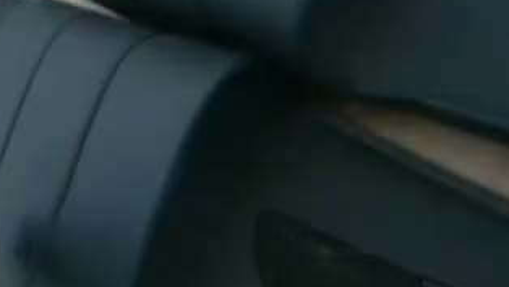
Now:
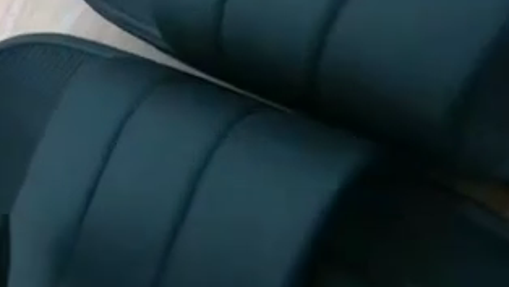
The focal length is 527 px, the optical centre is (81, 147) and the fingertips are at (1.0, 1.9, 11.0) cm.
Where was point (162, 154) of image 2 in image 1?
[71, 82]
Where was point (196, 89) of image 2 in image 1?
[105, 27]
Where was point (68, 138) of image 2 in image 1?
out of view
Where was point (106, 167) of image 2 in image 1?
[23, 104]
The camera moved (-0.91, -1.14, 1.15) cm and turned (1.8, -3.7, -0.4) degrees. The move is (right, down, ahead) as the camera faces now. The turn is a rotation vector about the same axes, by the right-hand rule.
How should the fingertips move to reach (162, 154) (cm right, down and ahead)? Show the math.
In image 1: (71, 82)
Lens distortion: small
Without the rotation = (71, 82) rotated by (-1.8, 3.7, 0.4) degrees = (105, 99)
Disparity in x = 105 - 162 = -57 px
Pixels from centre = 105 - 81 = 24 px
Depth = (focal length * move right - pixels from centre * move ahead) / disparity = (527 * (-0.91) - 24 * 1.15) / (-57) = (-479.57 - 27.6) / (-57) = -507.17 / (-57) = 8.9 cm
Right of the camera = (x - centre x) * depth / focal length = (162 - 81) * 8.9 / 527 = 1.4 cm
Down from the camera = (y - centre y) * depth / focal length = (154 - 147) * 8.9 / 527 = 0.1 cm
Offset = (right, down, depth) - fingertips = (1.4, 0.1, 8.9) - (1.0, 1.9, 11.0) = (0.4, -1.8, -2.1) cm
Between the fingers? no
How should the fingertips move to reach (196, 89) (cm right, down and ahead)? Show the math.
In image 1: (105, 27)
Lens distortion: small
Without the rotation = (105, 27) rotated by (-1.8, 3.7, 0.4) degrees = (140, 44)
Disparity in x = 140 - 196 = -56 px
Pixels from centre = 140 - 81 = 59 px
Depth = (focal length * move right - pixels from centre * move ahead) / disparity = (527 * (-0.91) - 59 * 1.15) / (-56) = (-479.57 - 67.85) / (-56) = -547.42 / (-56) = 9.8 cm
Right of the camera = (x - centre x) * depth / focal length = (196 - 81) * 9.8 / 527 = 2.1 cm
Down from the camera = (y - centre y) * depth / focal length = (89 - 147) * 9.8 / 527 = -1.1 cm
Offset = (right, down, depth) - fingertips = (2.1, -1.1, 9.8) - (1.0, 1.9, 11.0) = (1.1, -3.0, -1.2) cm
Between the fingers? no
